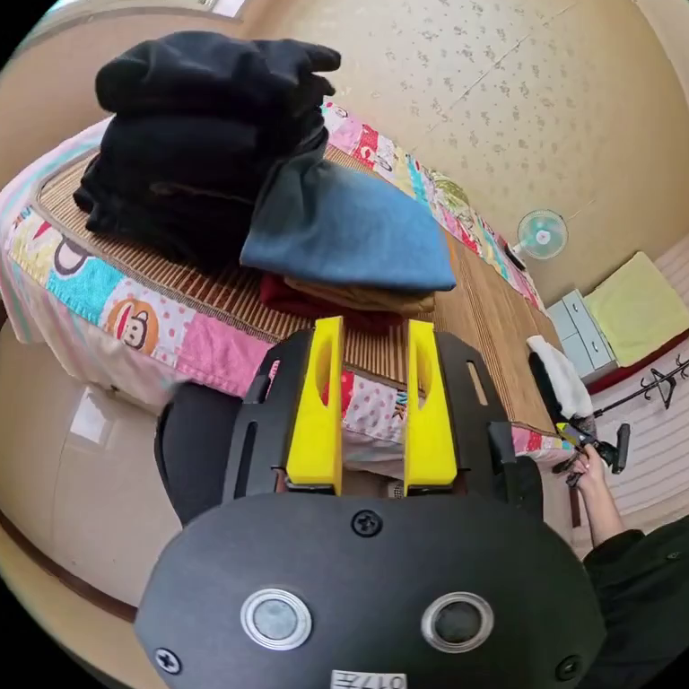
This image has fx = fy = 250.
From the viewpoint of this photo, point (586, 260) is 220.1 centimetres away.
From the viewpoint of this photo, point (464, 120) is 151.3 centimetres away.
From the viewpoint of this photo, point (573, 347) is 240.3 centimetres away.
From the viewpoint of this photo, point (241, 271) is 53.2 centimetres away.
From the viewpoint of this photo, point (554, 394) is 98.8 centimetres away.
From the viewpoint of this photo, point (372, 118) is 169.5 centimetres away.
